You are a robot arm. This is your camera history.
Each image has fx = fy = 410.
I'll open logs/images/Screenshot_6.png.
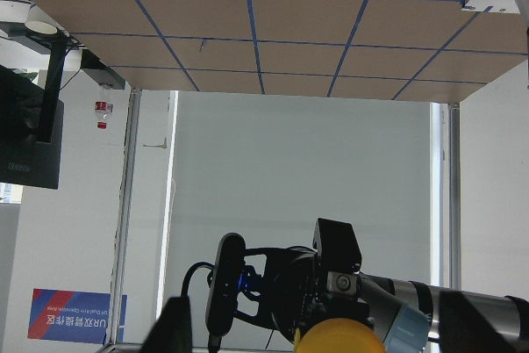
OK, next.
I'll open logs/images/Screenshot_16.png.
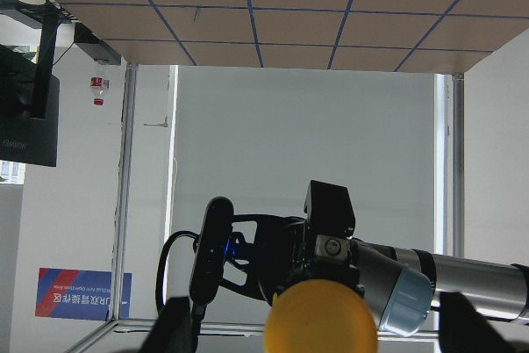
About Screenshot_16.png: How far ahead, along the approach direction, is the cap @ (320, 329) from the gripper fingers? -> 1.7 inches
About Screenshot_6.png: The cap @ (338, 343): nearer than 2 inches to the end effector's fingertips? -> No
